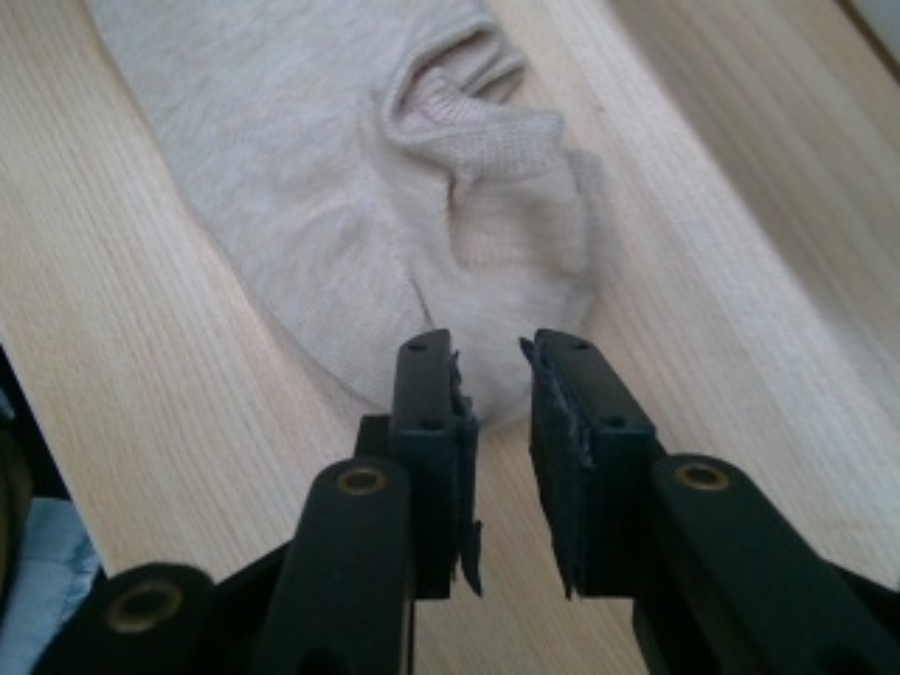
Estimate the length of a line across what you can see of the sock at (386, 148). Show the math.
Physical size ≈ 8.9 cm
Edges: (228, 260), (520, 54)
Size in the image = √((520 - 228)² + (260 - 54)²) = 357 px
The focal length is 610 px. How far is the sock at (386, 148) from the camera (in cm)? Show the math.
Depth = focal length · physical size / size in the image = 610 · 8.9 / 357 = 15.2 cm
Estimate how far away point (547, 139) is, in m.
0.147
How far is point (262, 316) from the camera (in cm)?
15.0
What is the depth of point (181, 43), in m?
0.160
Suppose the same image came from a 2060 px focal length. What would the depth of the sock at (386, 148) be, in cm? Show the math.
Depth = focal length · physical size / size in the image = 2060 · 8.9 / 357 = 51.4 cm
